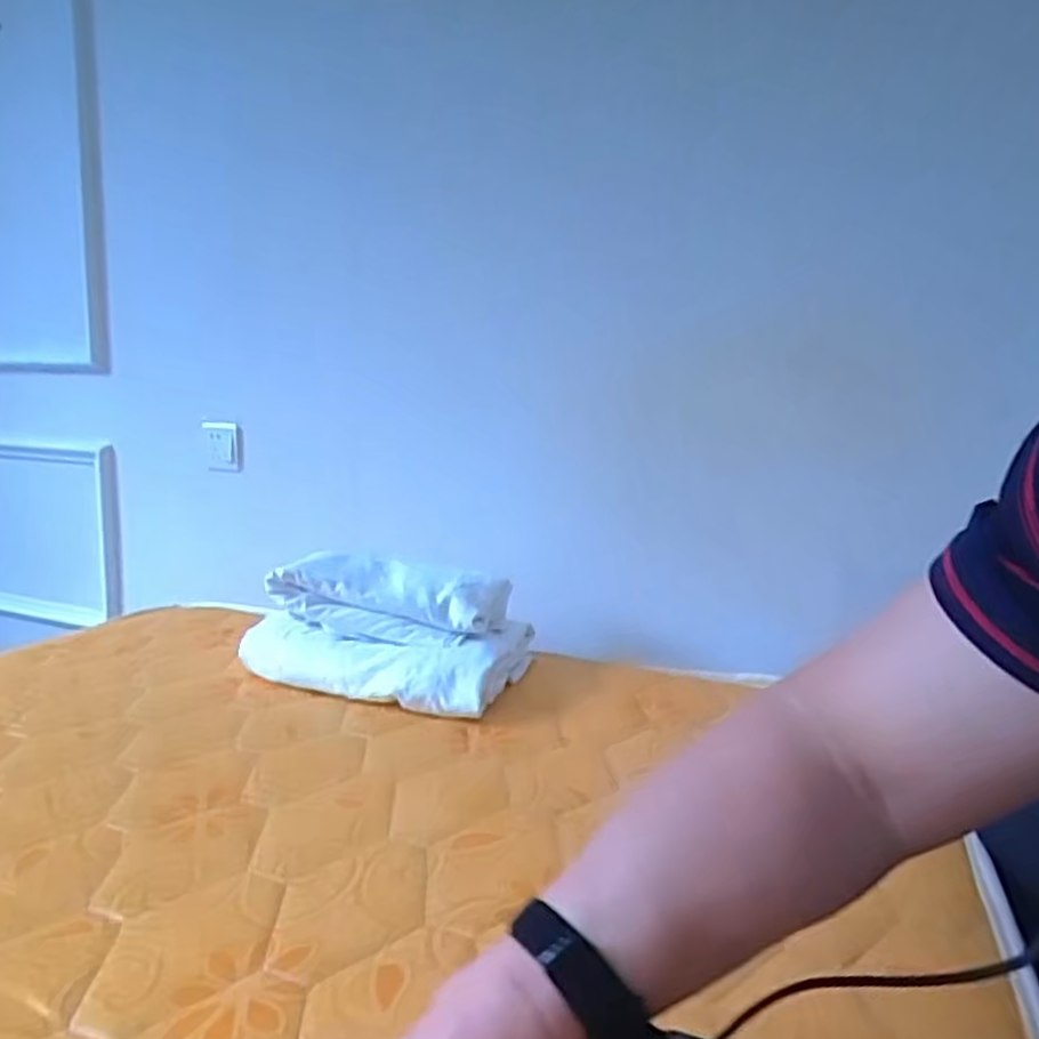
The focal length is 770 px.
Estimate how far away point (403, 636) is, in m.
0.925
